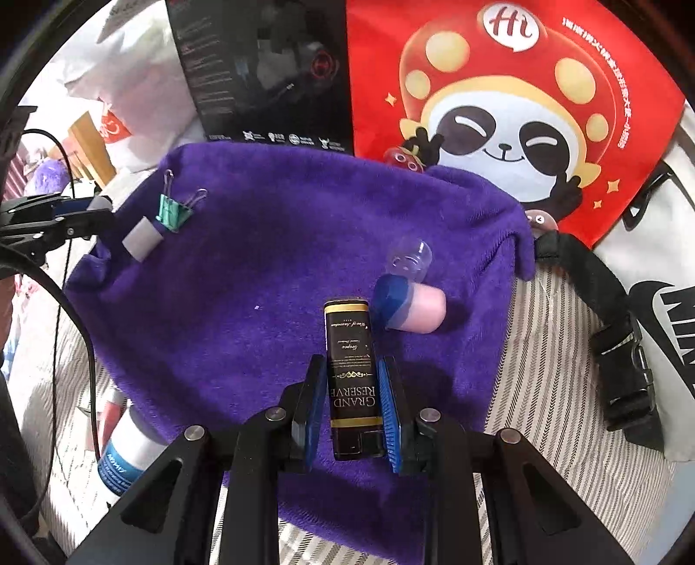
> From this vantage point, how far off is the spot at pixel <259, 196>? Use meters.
It's roughly 0.207 meters from the lens.
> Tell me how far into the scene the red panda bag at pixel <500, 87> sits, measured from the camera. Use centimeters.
The camera is 10.4 centimeters from the red panda bag at pixel <500, 87>.
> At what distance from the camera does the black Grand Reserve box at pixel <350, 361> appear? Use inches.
Estimated at 4.6 inches.
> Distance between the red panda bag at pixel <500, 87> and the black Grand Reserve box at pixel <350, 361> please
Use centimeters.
It comes to 17.7 centimeters.
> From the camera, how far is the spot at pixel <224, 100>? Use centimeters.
The camera is 20.5 centimeters from the spot at pixel <224, 100>.
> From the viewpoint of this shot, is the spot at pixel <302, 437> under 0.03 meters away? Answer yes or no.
No
